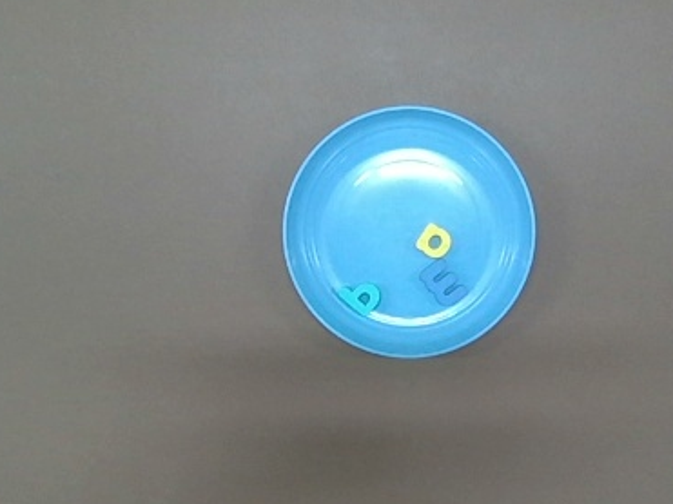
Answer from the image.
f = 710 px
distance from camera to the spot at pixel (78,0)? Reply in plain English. Around 58.2cm.
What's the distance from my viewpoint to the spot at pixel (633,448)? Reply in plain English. The depth is 56.9cm.
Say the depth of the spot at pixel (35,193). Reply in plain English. Roughly 59.7cm from the viewpoint.
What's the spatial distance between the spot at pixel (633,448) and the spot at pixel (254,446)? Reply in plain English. ~32.2cm
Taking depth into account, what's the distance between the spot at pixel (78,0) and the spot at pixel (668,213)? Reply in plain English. I'd say 50.2cm.
